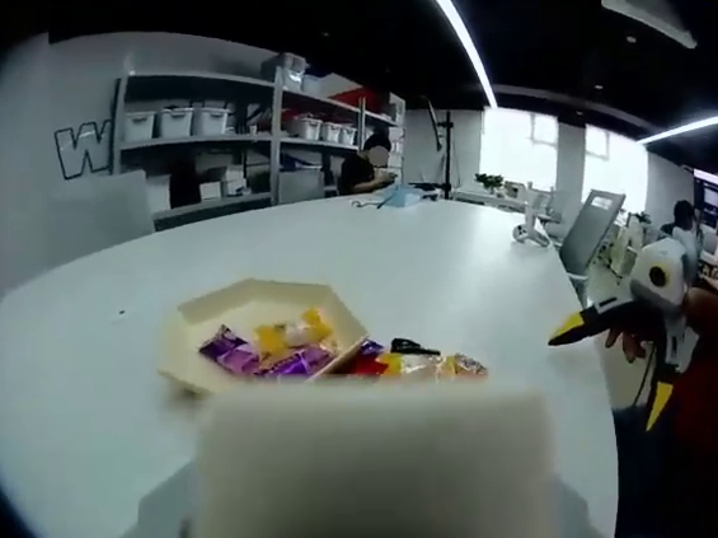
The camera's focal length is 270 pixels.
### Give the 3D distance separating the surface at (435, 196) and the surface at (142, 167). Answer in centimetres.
roughly 232 cm

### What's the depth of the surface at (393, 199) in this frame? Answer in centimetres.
roughly 125 cm

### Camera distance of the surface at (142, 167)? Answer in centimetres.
roughly 157 cm

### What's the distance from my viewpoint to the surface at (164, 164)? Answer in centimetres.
roughly 173 cm

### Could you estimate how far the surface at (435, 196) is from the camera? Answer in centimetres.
roughly 166 cm

